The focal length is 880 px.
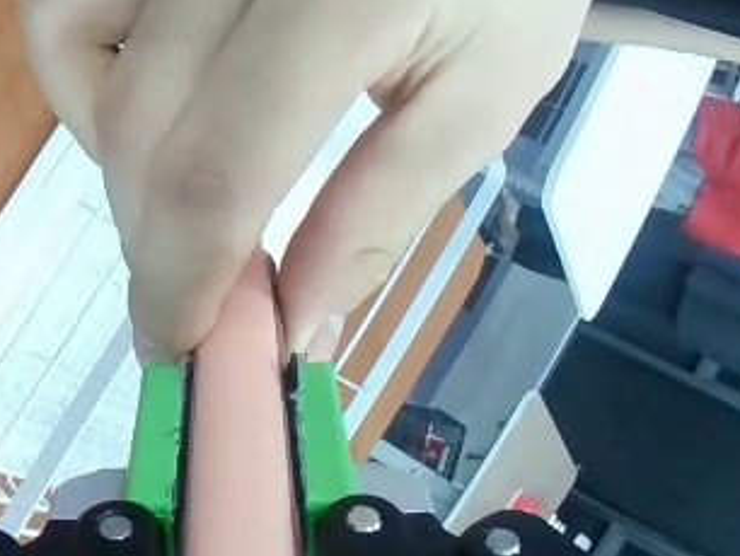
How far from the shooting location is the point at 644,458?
4.68m

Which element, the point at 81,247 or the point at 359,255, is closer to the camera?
the point at 359,255

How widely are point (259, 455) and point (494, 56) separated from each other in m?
0.10

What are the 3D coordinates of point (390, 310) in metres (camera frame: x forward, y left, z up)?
(0.987, -0.024, -0.037)

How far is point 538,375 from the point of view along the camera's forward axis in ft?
16.09

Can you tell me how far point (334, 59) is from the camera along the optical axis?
0.16 metres

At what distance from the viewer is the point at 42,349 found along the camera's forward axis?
0.57 metres

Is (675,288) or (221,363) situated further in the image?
(675,288)

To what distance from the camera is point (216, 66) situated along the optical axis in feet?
0.53

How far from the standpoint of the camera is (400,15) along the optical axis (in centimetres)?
16.1

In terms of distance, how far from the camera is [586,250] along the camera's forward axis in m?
1.42

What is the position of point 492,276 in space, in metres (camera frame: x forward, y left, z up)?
(3.616, -0.507, 0.000)

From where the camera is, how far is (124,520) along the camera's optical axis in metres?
0.11

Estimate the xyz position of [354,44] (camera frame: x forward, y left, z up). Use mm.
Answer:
(160, 2, 43)

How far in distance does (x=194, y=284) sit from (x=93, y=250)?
1.421ft

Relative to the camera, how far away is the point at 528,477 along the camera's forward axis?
2.27 m

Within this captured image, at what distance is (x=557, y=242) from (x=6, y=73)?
0.96m

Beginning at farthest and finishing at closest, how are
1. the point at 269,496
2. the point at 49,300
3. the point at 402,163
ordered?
1. the point at 49,300
2. the point at 402,163
3. the point at 269,496

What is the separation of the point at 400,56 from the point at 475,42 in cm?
1.9

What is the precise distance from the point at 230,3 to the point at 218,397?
7.7cm

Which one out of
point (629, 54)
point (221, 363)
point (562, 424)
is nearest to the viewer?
point (221, 363)

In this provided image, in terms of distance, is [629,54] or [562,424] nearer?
[629,54]

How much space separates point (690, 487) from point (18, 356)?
178.97 inches
